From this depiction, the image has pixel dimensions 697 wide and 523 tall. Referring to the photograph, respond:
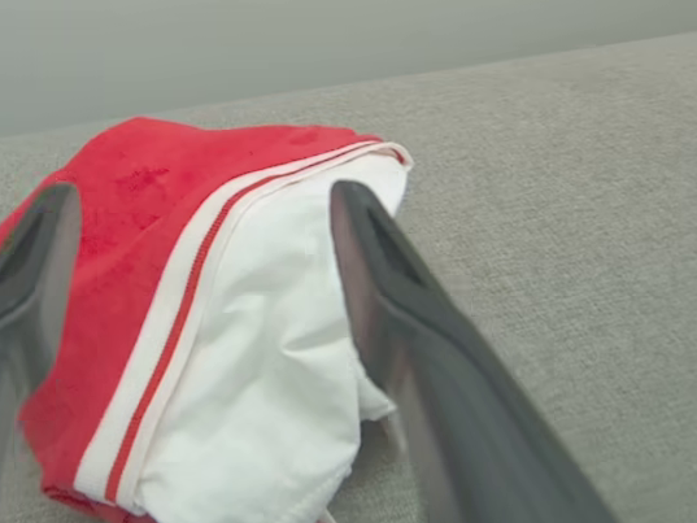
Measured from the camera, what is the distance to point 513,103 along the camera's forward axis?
1.331 ft

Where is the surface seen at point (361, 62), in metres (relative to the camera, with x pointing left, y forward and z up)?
(-0.015, 0.633, 0.198)

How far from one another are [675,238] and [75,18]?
0.469 m

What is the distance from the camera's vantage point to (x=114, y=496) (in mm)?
158

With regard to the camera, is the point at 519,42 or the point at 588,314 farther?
the point at 519,42

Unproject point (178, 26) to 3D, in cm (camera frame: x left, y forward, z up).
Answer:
(15.1, 54.5, 21.6)

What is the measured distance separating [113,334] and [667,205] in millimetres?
269

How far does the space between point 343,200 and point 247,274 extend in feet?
0.270

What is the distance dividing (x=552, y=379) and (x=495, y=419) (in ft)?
0.629

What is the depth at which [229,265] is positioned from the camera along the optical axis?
0.176 metres

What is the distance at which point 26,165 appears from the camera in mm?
323

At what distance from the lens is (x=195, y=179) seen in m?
0.194

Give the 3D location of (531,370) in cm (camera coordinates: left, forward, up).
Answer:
(-6.3, 25.7, -3.7)

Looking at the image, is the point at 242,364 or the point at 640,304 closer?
the point at 242,364

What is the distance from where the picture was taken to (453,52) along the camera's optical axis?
65.8 cm

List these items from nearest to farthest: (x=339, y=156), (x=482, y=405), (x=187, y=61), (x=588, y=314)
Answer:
1. (x=482, y=405)
2. (x=339, y=156)
3. (x=588, y=314)
4. (x=187, y=61)

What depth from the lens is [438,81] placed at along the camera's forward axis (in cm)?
43.9

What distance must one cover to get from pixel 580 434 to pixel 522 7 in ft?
1.684

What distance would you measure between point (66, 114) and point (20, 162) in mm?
278

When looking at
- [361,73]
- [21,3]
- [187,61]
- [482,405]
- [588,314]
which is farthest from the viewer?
[361,73]

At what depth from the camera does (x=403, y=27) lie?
2.031 ft

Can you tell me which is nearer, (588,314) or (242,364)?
(242,364)

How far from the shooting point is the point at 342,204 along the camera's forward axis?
3.97 inches
